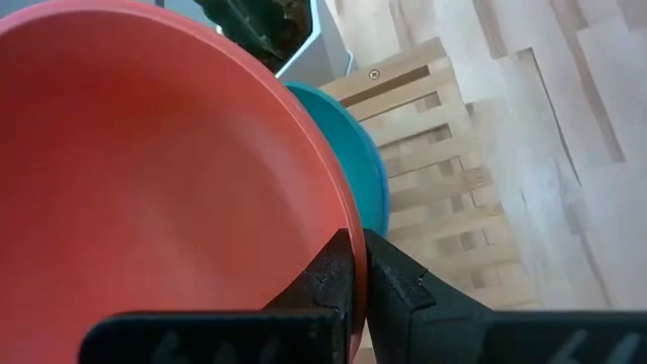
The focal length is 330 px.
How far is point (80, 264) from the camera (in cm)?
13.7
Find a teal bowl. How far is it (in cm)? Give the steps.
Pixel: (345, 132)
Opposite edges: (315, 88), (388, 220)
Size in pixels = √((388 − 315)² + (220 − 88)²) = 151 px
Actual size ≈ 8.7 cm
Depth = focal length × actual size ÷ size in pixels = 330 × 8.7 ÷ 151 = 19.0 cm
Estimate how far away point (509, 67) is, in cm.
38.8
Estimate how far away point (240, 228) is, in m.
0.129
